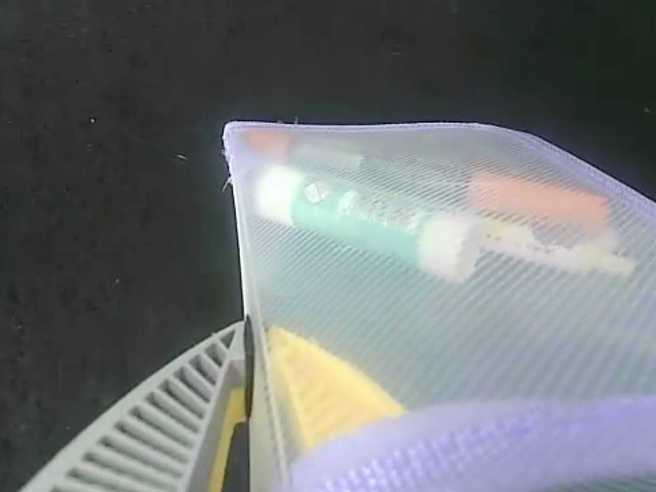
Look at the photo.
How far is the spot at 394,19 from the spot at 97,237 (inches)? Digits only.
6
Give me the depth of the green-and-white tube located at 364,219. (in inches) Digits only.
9
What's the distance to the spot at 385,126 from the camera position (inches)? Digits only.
10
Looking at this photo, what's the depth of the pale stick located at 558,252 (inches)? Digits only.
9
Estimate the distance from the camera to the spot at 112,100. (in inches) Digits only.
10
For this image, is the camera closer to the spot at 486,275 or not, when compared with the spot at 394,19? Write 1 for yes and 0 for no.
1
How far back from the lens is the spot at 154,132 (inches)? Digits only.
10
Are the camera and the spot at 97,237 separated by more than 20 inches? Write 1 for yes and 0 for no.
0
